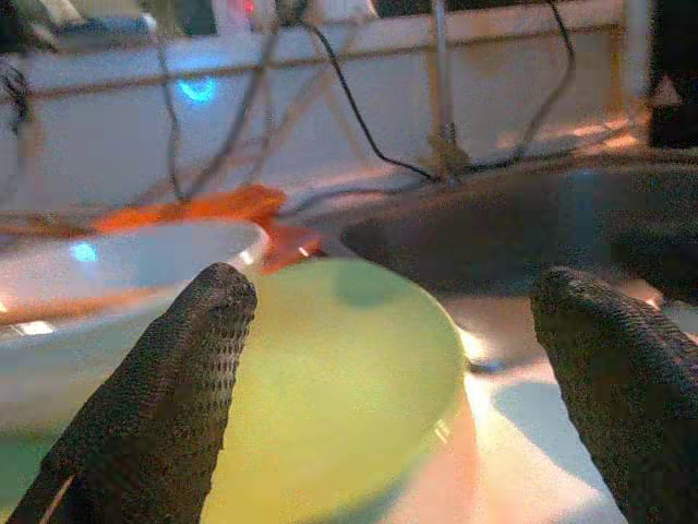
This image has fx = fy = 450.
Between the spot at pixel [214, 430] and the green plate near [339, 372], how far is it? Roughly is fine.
129 millimetres

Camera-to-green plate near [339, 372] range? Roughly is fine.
203 millimetres

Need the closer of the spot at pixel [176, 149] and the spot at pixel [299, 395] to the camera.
the spot at pixel [299, 395]

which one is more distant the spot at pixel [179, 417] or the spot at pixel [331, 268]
the spot at pixel [331, 268]

